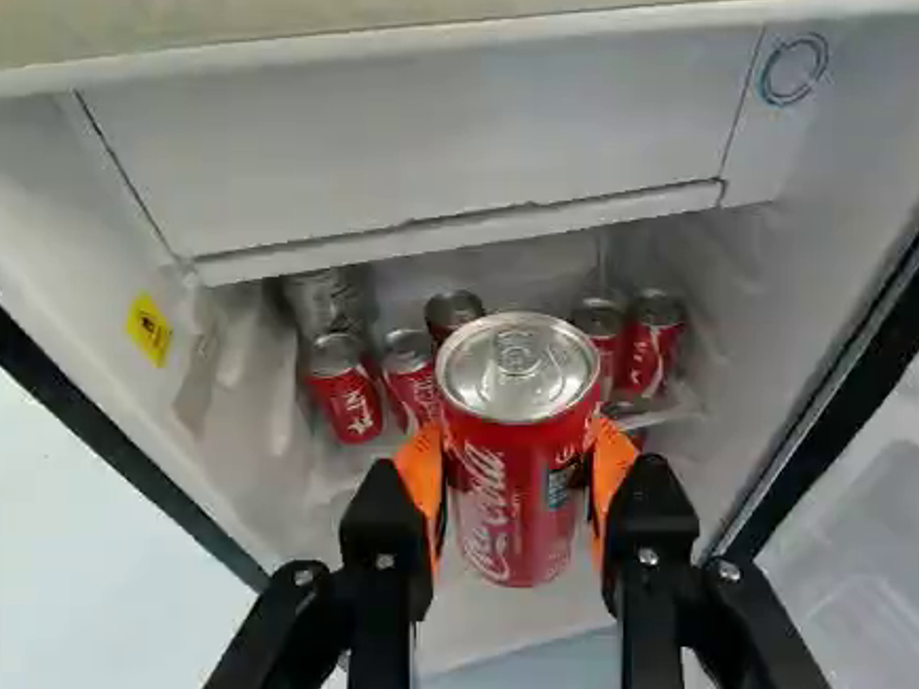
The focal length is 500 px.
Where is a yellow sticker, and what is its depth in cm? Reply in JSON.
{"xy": [151, 328], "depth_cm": 25.4}
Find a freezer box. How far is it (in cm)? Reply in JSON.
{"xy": [436, 163], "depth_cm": 26.8}
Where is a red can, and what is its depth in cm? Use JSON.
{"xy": [516, 463], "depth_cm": 16.0}
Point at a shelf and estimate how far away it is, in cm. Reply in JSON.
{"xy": [672, 404], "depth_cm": 52.3}
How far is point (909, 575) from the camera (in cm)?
26.8
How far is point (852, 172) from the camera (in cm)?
29.2
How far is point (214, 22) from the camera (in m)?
0.143
